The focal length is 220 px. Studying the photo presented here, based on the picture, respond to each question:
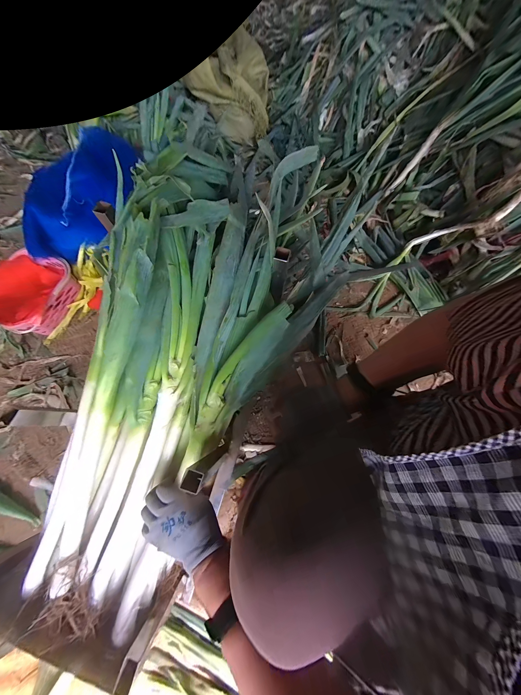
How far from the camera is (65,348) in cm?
80.2

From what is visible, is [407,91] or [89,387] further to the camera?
[407,91]

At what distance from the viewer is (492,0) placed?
0.978 metres

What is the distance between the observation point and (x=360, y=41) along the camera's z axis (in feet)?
3.158

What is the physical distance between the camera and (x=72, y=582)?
33.0cm

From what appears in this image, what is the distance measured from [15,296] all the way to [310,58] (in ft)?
5.593

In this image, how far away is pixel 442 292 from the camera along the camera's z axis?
0.855m

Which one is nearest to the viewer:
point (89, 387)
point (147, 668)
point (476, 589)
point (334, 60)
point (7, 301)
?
point (476, 589)

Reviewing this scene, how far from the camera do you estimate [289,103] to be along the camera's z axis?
117.7cm

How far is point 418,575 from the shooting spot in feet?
0.594

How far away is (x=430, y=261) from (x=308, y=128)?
922mm

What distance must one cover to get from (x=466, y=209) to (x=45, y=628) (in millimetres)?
1472

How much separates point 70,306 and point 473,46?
6.130ft

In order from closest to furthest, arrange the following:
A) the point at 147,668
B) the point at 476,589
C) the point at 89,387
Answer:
the point at 476,589 → the point at 89,387 → the point at 147,668

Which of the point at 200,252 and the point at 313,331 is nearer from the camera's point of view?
the point at 200,252

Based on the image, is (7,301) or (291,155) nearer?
(291,155)

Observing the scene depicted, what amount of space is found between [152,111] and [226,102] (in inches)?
15.04

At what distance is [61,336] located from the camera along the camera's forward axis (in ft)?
2.652

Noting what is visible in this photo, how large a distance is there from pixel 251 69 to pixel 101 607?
1.775 m

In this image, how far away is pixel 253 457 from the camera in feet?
2.254

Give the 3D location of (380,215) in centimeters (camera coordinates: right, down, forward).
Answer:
(53.7, -58.8, 98.4)

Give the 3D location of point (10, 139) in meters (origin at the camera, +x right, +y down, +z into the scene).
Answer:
(-1.310, -1.089, 1.154)

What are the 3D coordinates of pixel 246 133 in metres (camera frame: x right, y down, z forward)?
(-0.069, -1.069, 1.100)
